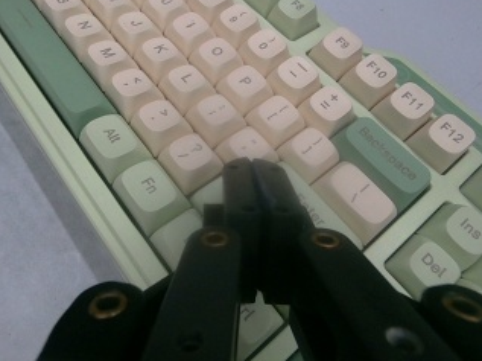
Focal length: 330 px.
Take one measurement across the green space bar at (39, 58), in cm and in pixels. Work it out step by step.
Actual span ~ 1.7 cm
Opposite edges: (27, 67), (62, 43)
Span in pixels = sqrt((62 - 27)**2 + (67 - 43)**2) = 42 px
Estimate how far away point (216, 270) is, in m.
0.064
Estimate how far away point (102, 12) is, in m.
0.145
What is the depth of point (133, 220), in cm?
11.2
